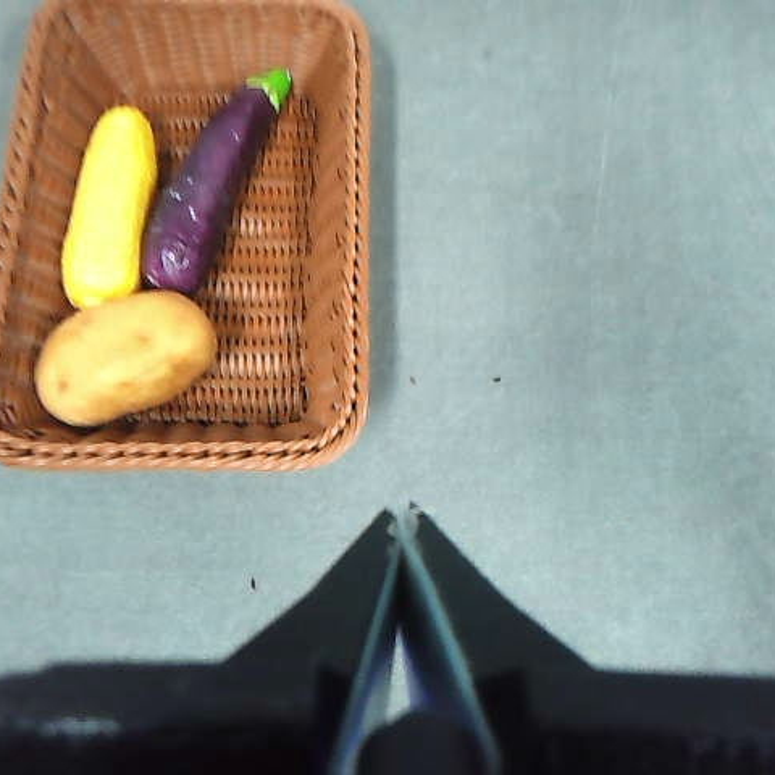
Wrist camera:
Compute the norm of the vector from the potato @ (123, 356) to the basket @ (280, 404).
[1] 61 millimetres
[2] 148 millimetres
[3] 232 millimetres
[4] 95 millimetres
[4] 95 millimetres
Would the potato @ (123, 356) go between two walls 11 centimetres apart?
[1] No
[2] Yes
[2] Yes
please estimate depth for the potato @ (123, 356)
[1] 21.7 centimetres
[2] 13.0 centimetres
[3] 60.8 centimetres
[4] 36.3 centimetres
[4] 36.3 centimetres
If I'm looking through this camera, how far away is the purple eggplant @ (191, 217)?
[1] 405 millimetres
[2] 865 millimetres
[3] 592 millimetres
[1] 405 millimetres
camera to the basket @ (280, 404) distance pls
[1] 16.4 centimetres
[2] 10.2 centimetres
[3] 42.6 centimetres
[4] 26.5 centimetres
[3] 42.6 centimetres
